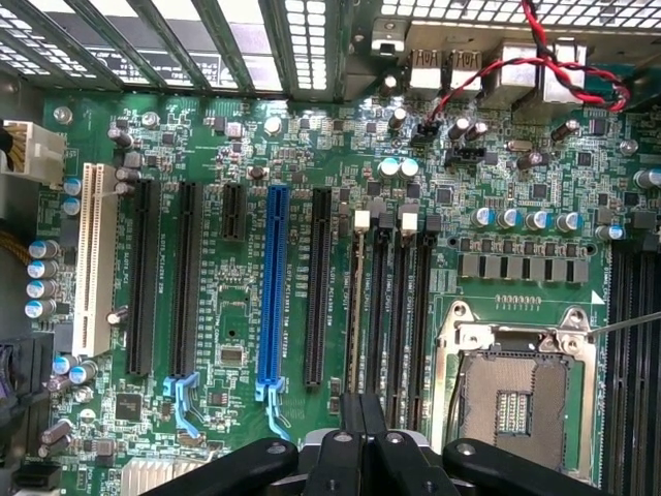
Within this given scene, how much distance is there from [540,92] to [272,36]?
111 millimetres

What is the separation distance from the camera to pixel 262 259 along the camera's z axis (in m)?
0.19

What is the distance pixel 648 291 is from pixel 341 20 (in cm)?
18.4

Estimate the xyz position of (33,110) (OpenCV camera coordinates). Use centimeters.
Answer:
(-14.0, -6.8, 19.0)

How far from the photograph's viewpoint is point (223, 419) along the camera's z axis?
0.19 m

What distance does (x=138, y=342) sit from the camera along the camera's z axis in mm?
185

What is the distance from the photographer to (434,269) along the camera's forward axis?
194mm

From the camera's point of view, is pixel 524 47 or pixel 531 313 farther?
pixel 531 313

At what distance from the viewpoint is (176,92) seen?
0.19 meters

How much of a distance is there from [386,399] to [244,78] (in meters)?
0.16

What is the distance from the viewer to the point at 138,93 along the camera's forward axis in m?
0.20

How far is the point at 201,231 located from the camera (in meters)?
0.19

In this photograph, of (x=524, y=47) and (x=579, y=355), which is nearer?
(x=524, y=47)

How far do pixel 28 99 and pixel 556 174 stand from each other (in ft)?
0.83

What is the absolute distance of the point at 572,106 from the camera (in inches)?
6.66

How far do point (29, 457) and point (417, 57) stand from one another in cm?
25.7

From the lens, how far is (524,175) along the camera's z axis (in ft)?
0.64

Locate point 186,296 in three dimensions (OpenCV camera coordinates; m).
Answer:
(-0.065, 0.020, 0.185)

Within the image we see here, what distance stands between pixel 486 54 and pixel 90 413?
0.810 ft

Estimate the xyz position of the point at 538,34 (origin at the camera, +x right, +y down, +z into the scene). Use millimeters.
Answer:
(46, -48, 89)
